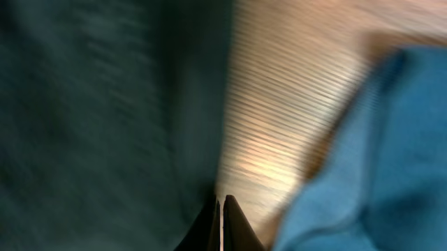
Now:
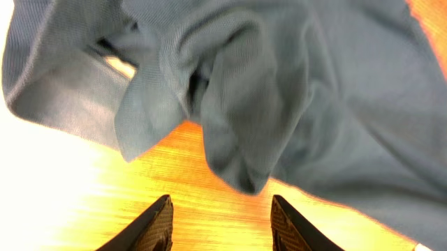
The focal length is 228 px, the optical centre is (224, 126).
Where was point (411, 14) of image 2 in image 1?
out of view
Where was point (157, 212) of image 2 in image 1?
on the gripper
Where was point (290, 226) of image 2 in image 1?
on the gripper
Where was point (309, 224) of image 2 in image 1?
on the gripper
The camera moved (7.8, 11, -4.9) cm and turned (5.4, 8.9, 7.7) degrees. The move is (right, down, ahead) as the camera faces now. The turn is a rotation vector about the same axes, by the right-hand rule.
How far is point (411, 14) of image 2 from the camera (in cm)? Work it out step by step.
Match in image 1: out of view, so can't triangulate
Estimated depth: about 25.1 cm
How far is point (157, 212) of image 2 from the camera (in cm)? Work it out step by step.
Match in image 1: it moves with the camera, so can't triangulate
Estimated depth: about 7.5 cm
